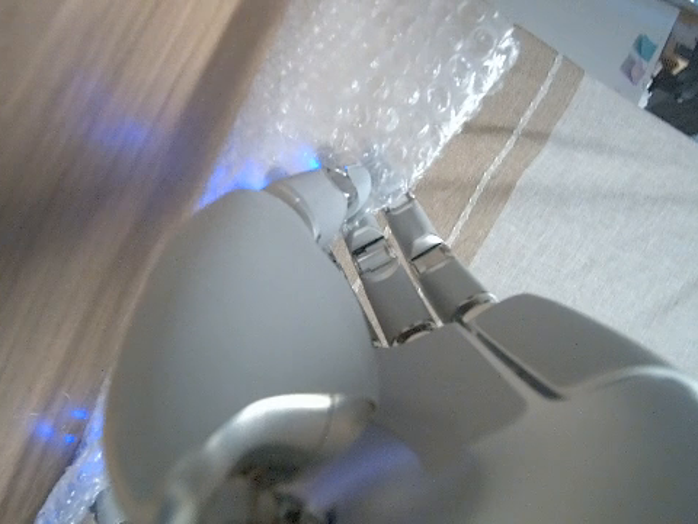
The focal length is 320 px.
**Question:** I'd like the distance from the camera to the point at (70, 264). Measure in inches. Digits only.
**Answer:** 4.8

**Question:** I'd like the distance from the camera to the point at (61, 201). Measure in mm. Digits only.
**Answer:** 106

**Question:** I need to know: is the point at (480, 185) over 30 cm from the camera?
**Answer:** yes

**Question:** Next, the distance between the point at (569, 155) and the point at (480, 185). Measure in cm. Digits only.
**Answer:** 17.0

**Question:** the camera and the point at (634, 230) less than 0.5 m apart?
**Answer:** no

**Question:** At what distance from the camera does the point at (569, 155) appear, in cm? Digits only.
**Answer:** 62.8

